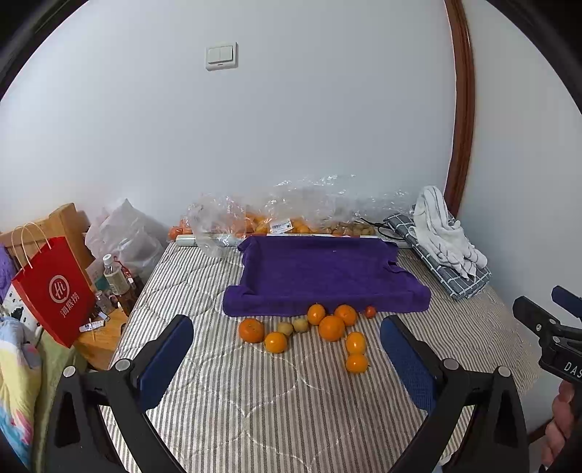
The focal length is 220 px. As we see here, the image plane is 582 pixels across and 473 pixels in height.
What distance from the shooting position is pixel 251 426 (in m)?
0.221

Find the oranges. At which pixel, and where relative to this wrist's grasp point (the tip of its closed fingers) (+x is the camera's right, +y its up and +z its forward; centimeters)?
[331, 328], offset (6.8, -8.3, 19.7)

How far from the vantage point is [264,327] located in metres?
0.346

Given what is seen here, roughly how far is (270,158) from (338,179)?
0.200 meters

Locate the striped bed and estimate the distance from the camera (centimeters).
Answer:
(291, 400), 25.6 centimeters

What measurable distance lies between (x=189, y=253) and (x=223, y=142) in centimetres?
31.8

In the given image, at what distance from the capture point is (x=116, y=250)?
50.5cm

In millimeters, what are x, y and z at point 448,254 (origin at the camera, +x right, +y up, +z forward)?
(395, -4, 447)

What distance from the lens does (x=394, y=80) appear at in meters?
0.469

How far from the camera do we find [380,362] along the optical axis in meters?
0.301

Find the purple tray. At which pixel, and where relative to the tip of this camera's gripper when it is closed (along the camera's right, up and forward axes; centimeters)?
(327, 269), offset (9.0, -0.4, 36.1)

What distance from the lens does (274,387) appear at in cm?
27.3

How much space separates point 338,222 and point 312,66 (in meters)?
0.459

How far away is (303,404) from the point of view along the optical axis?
9.87 inches

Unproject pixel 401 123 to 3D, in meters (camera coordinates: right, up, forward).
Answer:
(0.357, 0.401, 0.548)

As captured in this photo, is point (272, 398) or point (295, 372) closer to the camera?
point (272, 398)

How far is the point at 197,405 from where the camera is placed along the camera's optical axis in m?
0.236

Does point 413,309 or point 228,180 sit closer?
point 413,309

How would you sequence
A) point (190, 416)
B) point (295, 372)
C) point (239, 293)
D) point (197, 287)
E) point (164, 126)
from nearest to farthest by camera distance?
point (190, 416)
point (295, 372)
point (239, 293)
point (197, 287)
point (164, 126)

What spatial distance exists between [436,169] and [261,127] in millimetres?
616
